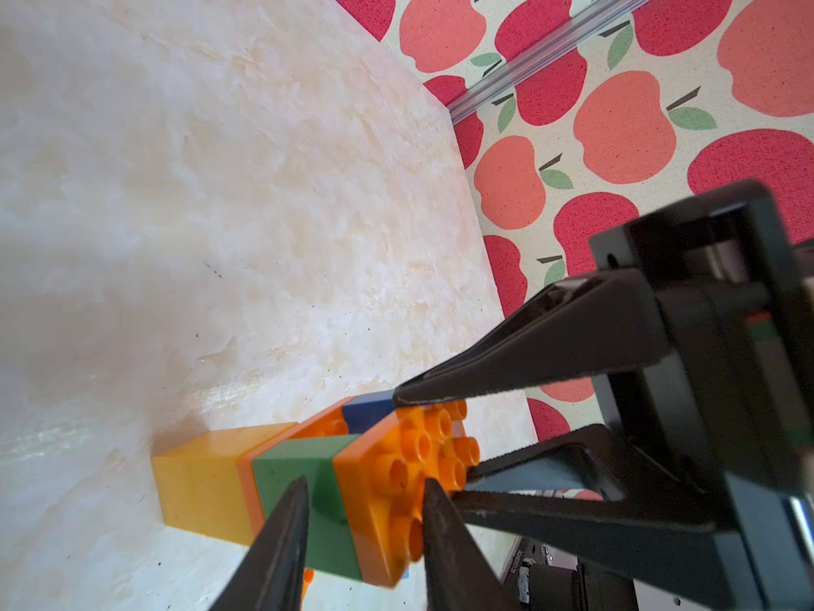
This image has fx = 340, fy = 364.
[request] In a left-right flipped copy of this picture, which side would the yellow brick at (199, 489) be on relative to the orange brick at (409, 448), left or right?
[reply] Right
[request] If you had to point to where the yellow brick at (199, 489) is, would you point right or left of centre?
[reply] Left
